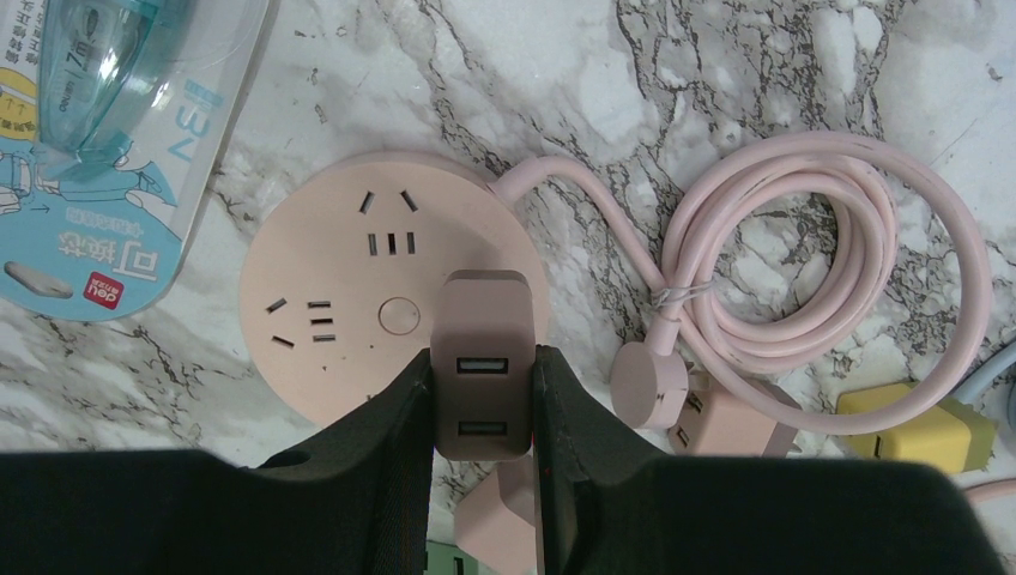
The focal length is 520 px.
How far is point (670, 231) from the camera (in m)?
0.207
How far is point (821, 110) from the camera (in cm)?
20.6
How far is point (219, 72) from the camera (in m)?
0.174
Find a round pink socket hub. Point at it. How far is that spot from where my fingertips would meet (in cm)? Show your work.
Where the fingertips would meet: at (487, 358), depth: about 14.9 cm
Round pink socket hub: at (397, 221), depth: about 17.2 cm
Forward = object depth - fingertip depth = 17.2 - 14.9 = 2.3 cm
Right of the fingertips: about -3.1 cm
Down from the fingertips: about -4.3 cm
Total distance = sqrt(forward^2 + right^2 + down^2) = sqrt(2.3^2 + (-3.1)^2 + (-4.3)^2) = 5.8 cm
